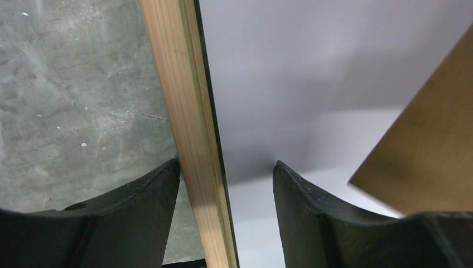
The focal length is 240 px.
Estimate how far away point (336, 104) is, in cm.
14.3
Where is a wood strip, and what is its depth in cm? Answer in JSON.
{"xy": [169, 15], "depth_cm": 10.2}
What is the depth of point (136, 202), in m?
0.09
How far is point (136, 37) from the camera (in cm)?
11.7
